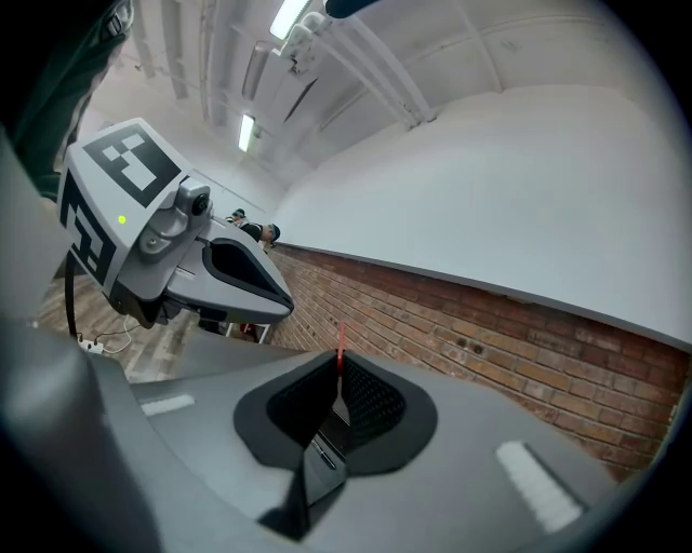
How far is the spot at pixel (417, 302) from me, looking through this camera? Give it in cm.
About 72.9 centimetres.
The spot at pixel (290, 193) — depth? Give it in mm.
Approximately 3532 millimetres.
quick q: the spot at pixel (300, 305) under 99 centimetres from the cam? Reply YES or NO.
NO
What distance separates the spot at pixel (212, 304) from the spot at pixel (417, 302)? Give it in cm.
That's roughly 78.2 centimetres.
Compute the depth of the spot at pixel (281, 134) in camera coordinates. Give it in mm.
2184 millimetres from the camera.
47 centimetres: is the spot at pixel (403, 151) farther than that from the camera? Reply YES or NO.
YES
